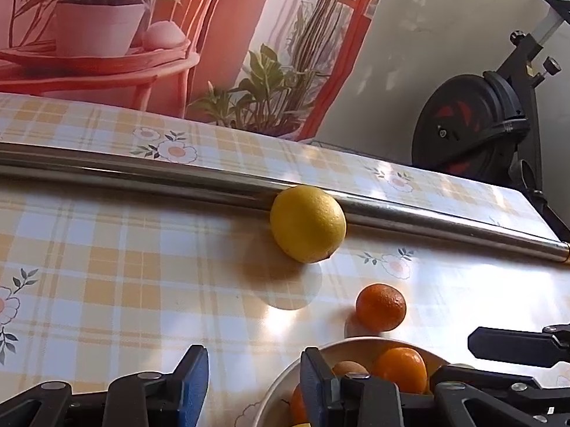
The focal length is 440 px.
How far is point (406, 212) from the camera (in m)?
0.402
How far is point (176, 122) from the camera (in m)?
0.454
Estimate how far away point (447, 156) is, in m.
1.303
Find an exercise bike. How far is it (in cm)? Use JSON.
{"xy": [479, 125], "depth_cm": 118.3}
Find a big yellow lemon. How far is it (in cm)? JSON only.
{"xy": [306, 220], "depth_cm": 31.3}
